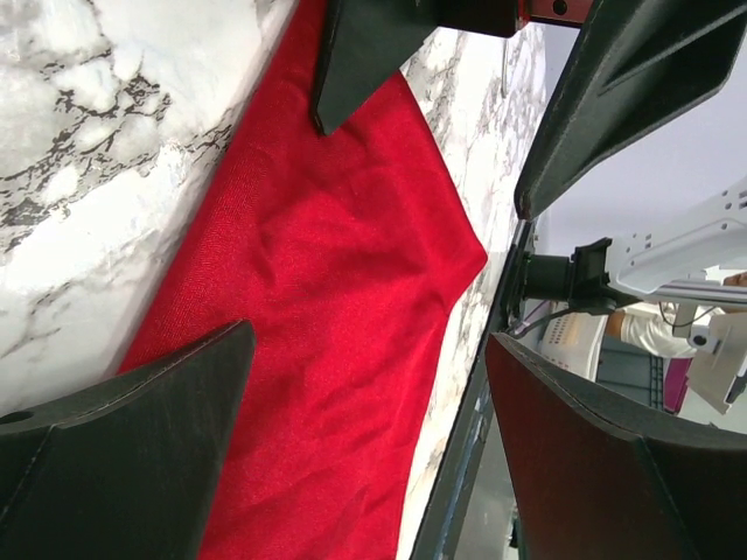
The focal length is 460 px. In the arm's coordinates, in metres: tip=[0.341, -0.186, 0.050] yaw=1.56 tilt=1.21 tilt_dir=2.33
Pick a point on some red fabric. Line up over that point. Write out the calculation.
Red fabric: pixel (335, 242)
Going straight down, the gripper lands at: (269, 330)
Error right in the picture ≈ 0.046 m
Error up in the picture ≈ 0.029 m
Picture right, in the arm's axes = (cos(yaw), sin(yaw)) = (cos(1.56), sin(1.56)) = (0.011, 1.000)
Picture up, in the arm's axes = (-sin(yaw), cos(yaw)) = (-1.000, 0.011)
Move = error right * picture right + error up * picture up = 0.046 * (0.011, 1.000) + 0.029 * (-1.000, 0.011) = (-0.028, 0.046) m
Goal = tip + move = (0.341, -0.186) + (-0.028, 0.046) = (0.313, -0.140) m
Length of the move = sqrt((-0.028)^2 + 0.046^2) = 0.054 m
Lined up already (within 0.02 m)? 0.054 >= 0.02, so no
